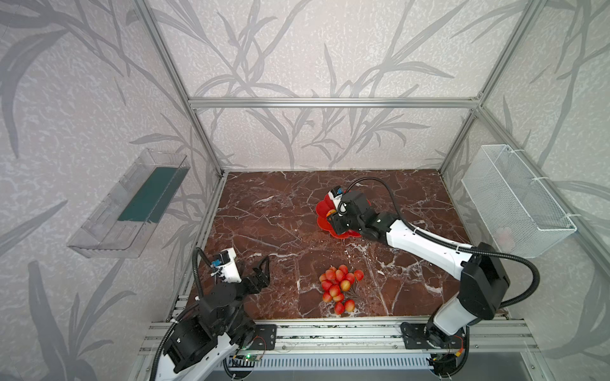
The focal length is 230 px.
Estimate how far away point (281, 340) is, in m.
0.754
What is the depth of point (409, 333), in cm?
75.8
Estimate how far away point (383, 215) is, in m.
0.623
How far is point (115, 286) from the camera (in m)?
0.655
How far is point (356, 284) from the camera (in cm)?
86.7
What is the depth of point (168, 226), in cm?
87.7
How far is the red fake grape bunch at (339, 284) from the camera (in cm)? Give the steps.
Opposite edges: (333, 304), (345, 265)
Real size ≈ 13.9 cm
Apparent size = √((345 - 333)² + (304 - 265)²) = 41 px
Distance from the camera = focal length × real size / apparent size = 230 × 13.9 / 41 = 78.0 cm
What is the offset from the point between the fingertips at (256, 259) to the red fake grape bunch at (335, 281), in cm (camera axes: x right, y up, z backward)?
24.9, -11.3, -11.6
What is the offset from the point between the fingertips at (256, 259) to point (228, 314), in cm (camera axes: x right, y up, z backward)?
-1.2, -7.1, 18.8
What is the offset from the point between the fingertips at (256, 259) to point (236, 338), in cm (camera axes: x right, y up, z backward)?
-3.2, -19.1, 8.3
